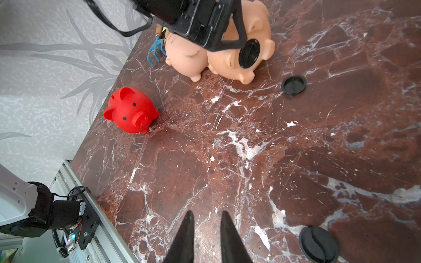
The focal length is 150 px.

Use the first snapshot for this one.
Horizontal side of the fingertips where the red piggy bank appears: left
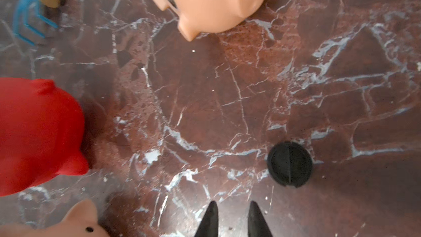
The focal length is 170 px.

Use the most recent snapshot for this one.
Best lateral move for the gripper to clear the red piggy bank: right.
